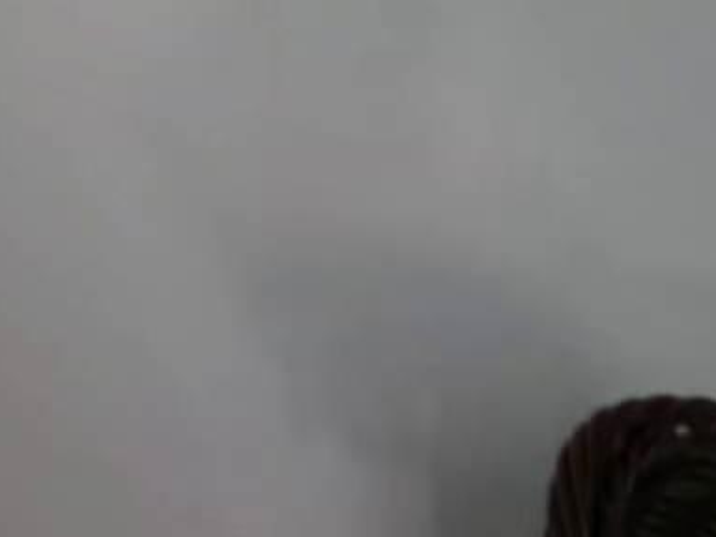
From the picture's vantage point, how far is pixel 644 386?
1.359ft

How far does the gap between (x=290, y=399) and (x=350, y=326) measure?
0.04m

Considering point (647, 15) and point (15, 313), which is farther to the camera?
point (647, 15)

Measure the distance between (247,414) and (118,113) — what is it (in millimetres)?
127

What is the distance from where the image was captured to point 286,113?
0.44 m

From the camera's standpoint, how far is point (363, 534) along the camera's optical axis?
353 mm

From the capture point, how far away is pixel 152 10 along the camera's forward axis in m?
0.45

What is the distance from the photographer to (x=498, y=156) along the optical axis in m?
0.46

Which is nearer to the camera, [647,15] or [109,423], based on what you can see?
[109,423]

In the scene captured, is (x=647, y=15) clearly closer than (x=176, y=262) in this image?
No

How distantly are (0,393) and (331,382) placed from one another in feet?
0.34

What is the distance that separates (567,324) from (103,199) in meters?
0.17

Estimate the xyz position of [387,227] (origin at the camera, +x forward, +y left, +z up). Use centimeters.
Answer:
(42.4, -1.1, 1.5)

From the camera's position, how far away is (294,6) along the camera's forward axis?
1.565 feet

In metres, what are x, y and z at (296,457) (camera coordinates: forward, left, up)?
(0.362, 0.019, -0.060)

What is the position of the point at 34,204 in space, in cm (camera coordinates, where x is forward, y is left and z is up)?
(38.5, 10.9, 2.1)

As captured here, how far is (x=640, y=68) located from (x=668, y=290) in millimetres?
123

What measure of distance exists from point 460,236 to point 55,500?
0.18 metres

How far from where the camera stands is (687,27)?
542 mm

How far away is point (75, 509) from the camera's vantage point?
33.4 centimetres

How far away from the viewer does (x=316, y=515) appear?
353 mm
